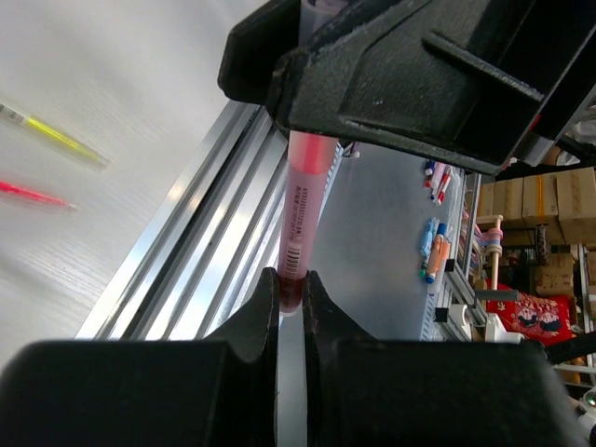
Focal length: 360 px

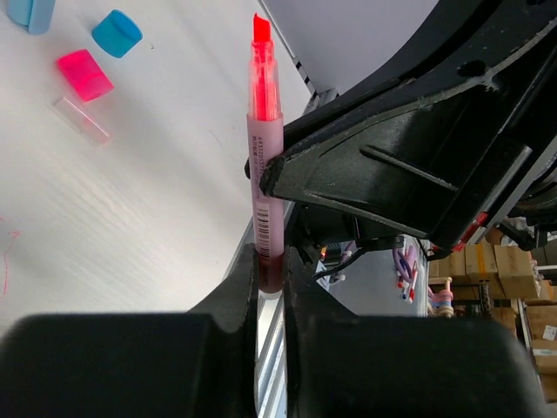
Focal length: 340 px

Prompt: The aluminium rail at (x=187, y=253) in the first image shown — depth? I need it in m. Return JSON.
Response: {"answer_m": 0.309}

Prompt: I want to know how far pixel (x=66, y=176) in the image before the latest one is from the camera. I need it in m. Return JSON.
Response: {"answer_m": 0.242}

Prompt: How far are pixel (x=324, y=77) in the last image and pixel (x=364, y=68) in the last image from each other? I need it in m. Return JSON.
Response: {"answer_m": 0.075}

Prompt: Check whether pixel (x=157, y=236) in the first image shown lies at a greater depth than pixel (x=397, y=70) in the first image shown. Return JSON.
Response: {"answer": true}

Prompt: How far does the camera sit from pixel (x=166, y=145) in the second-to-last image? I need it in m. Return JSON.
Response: {"answer_m": 0.302}

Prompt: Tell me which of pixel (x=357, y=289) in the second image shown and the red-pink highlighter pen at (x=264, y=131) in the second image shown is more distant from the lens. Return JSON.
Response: {"answer": "pixel (x=357, y=289) in the second image shown"}

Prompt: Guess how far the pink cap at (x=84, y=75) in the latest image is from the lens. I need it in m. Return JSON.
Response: {"answer_m": 0.239}

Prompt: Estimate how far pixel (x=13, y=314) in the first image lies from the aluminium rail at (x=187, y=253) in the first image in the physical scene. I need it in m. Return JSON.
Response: {"answer_m": 0.125}

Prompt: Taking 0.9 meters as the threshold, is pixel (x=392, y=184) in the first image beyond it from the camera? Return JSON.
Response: {"answer": false}

